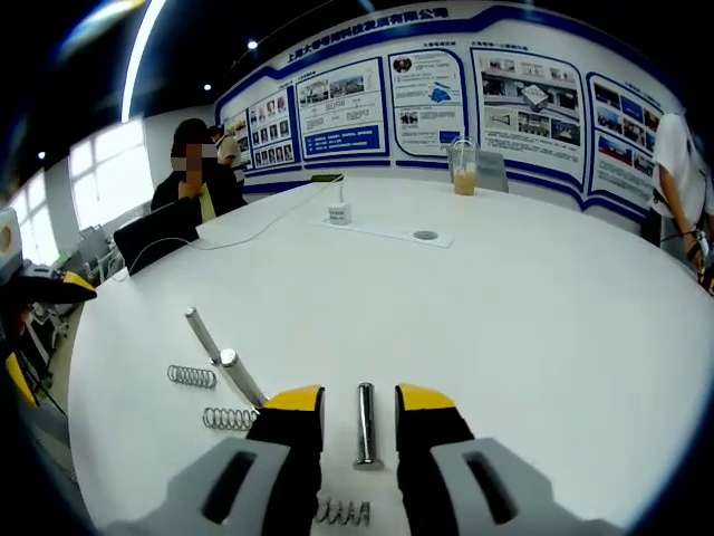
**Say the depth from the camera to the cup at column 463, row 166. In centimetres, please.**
Estimated at 61 cm.

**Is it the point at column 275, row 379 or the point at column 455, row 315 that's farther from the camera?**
Probably the point at column 455, row 315.

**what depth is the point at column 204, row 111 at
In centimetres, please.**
About 297 cm.

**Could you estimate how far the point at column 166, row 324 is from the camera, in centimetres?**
Roughly 22 cm.

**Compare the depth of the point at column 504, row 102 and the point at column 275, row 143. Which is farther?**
The point at column 275, row 143 is more distant.

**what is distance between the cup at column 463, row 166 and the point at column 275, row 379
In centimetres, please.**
Just about 71 cm.

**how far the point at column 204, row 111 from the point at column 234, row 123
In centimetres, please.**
I'd say 107 cm.

